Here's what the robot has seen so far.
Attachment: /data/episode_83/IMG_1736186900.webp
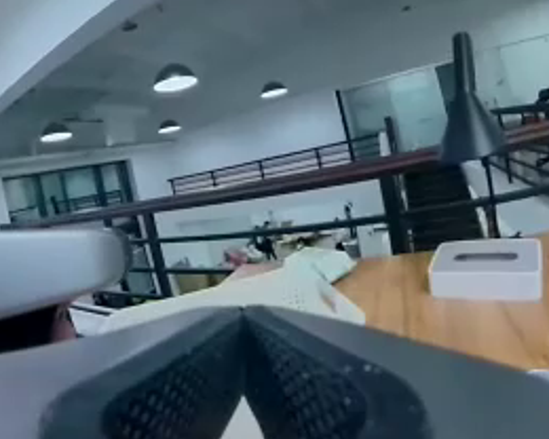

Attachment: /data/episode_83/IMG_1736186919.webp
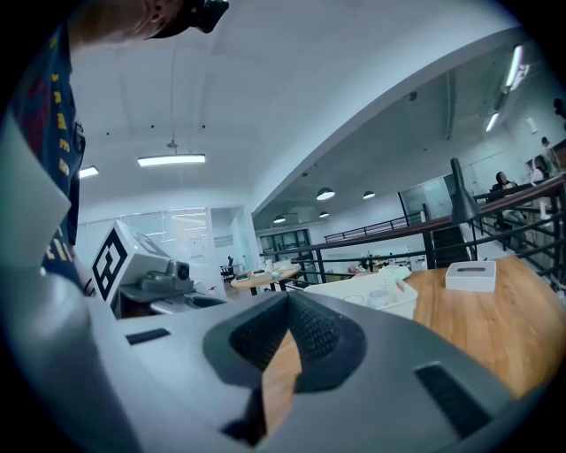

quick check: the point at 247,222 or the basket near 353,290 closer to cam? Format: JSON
{"estimate": "basket near 353,290"}
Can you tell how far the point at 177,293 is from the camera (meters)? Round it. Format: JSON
{"estimate_m": 0.1}
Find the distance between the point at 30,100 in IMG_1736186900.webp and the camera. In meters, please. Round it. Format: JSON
{"estimate_m": 4.0}
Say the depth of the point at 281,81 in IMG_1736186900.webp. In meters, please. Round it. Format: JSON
{"estimate_m": 5.8}
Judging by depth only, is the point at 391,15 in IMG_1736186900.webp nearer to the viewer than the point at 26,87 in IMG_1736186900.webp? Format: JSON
{"estimate": false}
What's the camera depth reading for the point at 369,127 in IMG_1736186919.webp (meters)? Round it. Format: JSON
{"estimate_m": 2.6}
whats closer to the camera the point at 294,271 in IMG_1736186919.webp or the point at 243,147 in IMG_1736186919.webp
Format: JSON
{"estimate": "point at 294,271 in IMG_1736186919.webp"}
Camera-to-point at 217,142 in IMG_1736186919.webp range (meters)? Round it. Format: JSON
{"estimate_m": 2.5}
